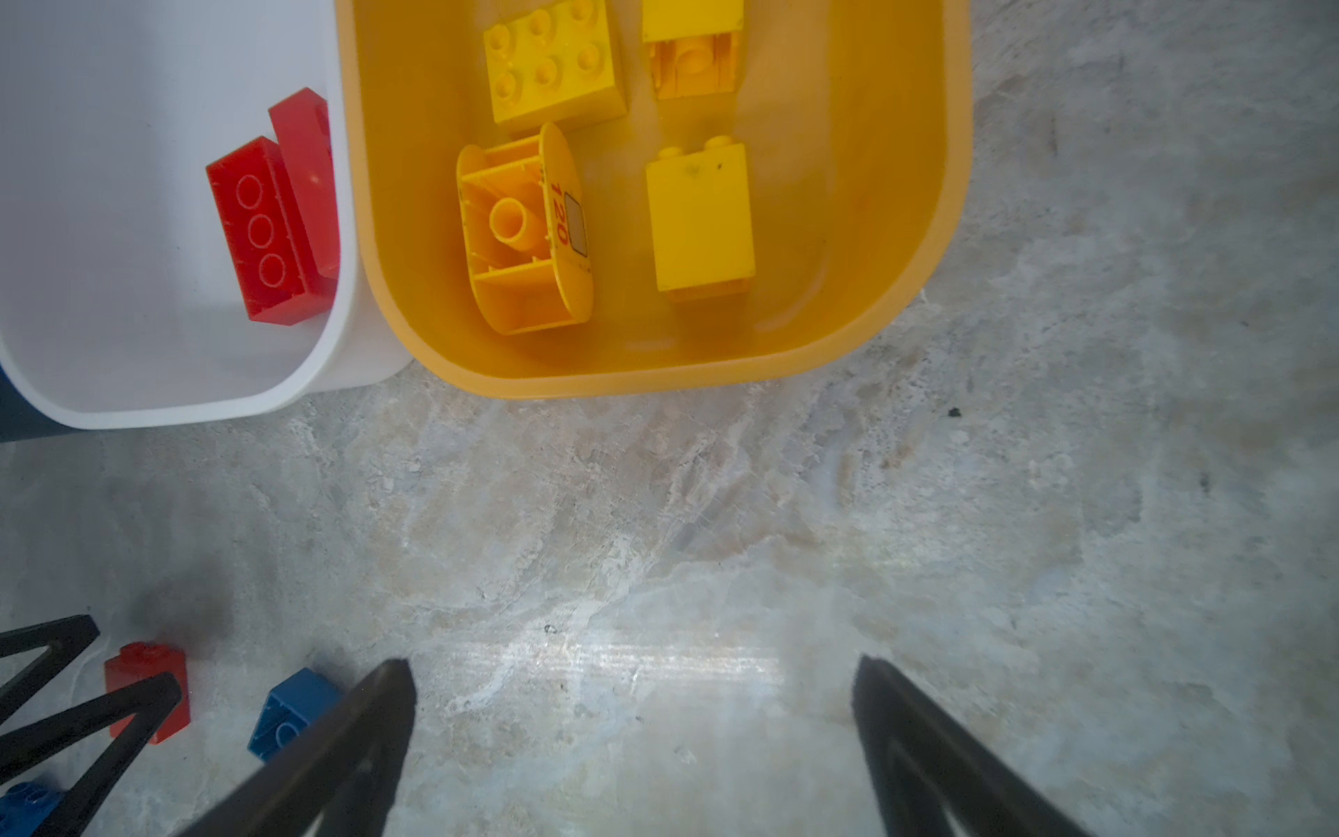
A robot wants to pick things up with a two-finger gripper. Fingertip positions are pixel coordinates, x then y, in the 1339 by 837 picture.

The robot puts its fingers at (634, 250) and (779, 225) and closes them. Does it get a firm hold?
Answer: Yes

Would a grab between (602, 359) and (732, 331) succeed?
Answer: No

